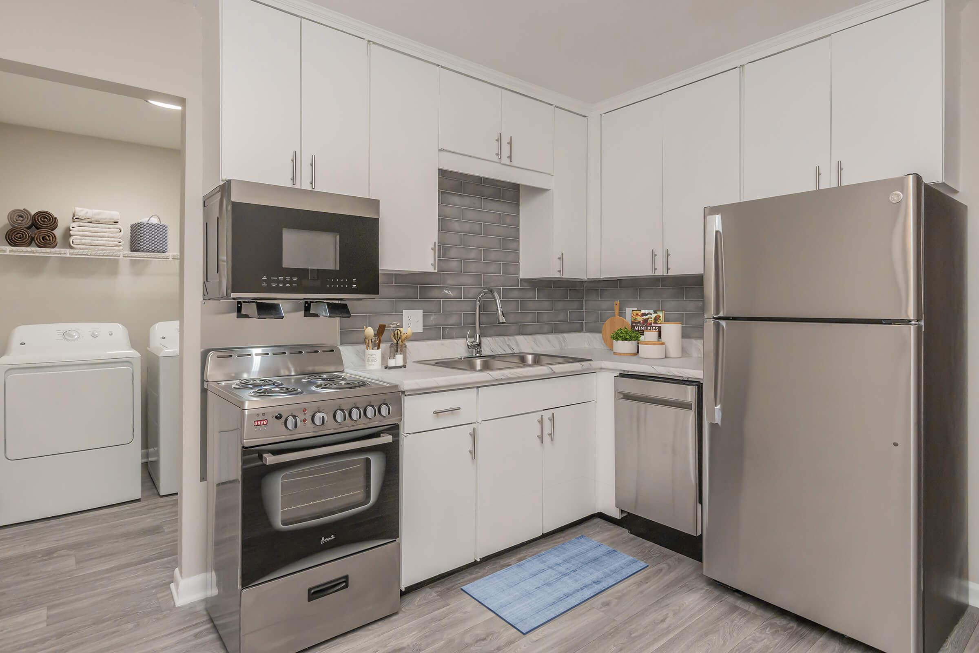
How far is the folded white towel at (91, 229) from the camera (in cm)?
381.6
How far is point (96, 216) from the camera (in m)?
3.822
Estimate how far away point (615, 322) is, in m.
3.545
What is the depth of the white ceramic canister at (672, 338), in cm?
299.6
